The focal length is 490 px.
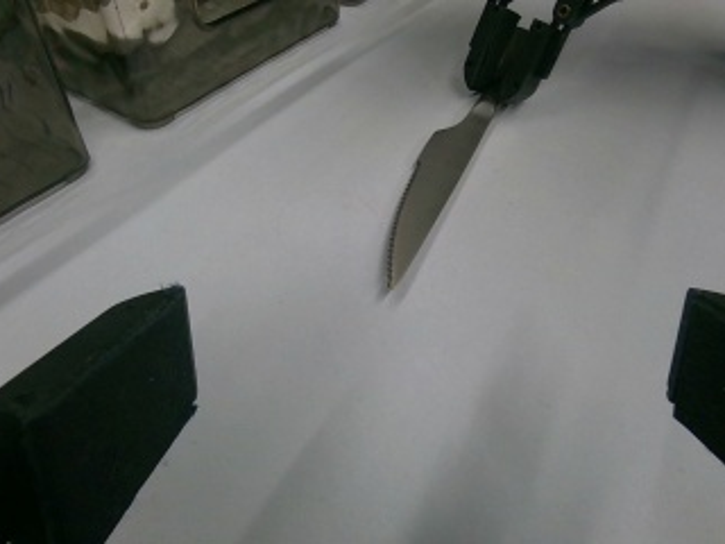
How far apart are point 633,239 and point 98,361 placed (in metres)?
0.199

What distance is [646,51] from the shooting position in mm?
312

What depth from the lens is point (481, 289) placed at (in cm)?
17.4

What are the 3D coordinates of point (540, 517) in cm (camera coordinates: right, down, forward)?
(4.7, 6.5, 12.6)

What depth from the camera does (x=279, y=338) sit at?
15.5 centimetres

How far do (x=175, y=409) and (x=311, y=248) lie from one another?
0.352 feet

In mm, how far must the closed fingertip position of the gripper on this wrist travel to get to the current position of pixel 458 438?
49

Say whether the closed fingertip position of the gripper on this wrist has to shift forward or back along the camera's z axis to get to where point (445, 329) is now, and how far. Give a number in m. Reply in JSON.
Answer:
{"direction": "forward", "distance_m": 0.049}

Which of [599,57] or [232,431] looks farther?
[599,57]

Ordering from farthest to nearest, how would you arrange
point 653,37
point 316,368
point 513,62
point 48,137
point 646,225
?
point 653,37 > point 513,62 > point 646,225 > point 48,137 > point 316,368

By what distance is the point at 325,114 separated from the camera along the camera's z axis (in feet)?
0.765

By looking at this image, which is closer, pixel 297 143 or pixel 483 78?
pixel 297 143

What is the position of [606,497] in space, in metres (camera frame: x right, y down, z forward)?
(0.067, 0.062, 0.130)

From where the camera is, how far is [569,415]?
145 millimetres

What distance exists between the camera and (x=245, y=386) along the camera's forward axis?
0.471 ft

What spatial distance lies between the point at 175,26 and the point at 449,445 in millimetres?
185

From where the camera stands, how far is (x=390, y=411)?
0.467 ft

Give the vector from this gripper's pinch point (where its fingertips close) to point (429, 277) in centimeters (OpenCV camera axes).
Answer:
(0.9, -0.6, 6.3)

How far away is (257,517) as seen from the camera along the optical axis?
12.2 centimetres

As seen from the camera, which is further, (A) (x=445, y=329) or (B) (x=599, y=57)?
(B) (x=599, y=57)

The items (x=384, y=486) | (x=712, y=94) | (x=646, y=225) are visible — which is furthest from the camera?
(x=712, y=94)

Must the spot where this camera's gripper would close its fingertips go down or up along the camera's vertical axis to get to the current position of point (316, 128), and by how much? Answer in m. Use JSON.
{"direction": "up", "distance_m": 0.073}

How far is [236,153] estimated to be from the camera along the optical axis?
0.688 feet

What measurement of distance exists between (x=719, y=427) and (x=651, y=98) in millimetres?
259

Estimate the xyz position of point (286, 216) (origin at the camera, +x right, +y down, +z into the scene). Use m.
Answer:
(-0.028, -0.021, 0.189)

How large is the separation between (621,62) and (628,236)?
0.163m

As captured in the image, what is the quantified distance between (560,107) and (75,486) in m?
0.267
